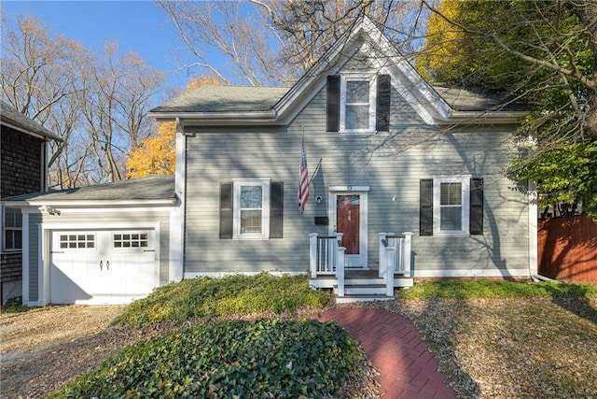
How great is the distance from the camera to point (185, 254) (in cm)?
762

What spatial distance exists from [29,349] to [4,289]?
178 inches

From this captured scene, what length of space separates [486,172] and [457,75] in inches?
113

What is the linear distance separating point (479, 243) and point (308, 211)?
4.60m

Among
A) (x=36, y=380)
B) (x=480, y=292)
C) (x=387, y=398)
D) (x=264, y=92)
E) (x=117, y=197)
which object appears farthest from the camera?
(x=264, y=92)

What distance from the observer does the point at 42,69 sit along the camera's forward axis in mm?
19875

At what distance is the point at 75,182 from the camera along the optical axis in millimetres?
25203

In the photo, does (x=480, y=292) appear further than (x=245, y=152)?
No

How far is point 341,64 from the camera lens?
7551 millimetres

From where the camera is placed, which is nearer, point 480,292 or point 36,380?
point 36,380

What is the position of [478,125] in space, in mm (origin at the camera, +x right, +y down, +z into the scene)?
(4692, -1916, 7594)

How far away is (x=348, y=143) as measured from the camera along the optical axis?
25.3 feet

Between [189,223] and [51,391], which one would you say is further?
[189,223]

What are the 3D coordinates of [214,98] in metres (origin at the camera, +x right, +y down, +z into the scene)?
(-2.46, -2.94, 8.52)

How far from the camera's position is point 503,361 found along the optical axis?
3.94 metres

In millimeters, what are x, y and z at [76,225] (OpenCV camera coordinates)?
(-5843, 686, 7672)

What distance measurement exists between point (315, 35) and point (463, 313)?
632cm

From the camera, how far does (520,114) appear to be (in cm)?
716

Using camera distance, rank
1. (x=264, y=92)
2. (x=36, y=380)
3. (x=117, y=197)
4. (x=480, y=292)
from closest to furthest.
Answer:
(x=36, y=380) → (x=480, y=292) → (x=117, y=197) → (x=264, y=92)

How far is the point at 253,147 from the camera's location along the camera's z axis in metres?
7.71

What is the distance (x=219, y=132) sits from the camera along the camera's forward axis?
25.2 ft

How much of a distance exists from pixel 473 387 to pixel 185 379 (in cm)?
326

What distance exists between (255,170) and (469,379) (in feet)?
19.8
